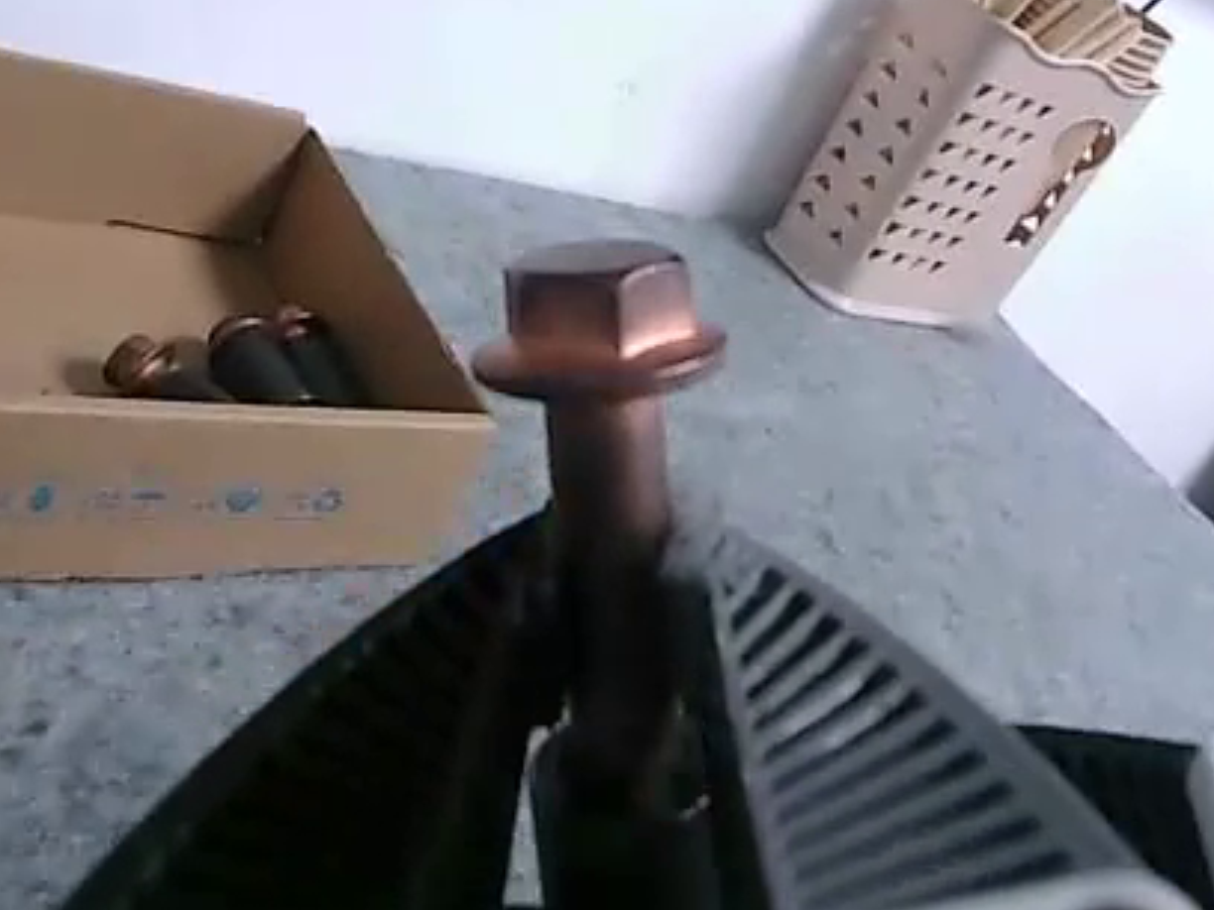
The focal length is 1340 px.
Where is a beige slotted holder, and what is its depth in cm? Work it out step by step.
Position in the image: (968, 138)
Opposite edges: (876, 317), (1026, 43)
Size in pixels = sqrt((1026 - 876)^2 + (317 - 43)^2) = 312 px
Actual size: about 15.6 cm
Depth = focal length * actual size / size in pixels = 1340 * 15.6 / 312 = 67.0 cm
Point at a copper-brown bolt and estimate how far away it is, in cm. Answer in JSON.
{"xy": [605, 328], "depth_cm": 11.3}
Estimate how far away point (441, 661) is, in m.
0.108
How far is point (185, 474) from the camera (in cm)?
30.0
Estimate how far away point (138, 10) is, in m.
0.472
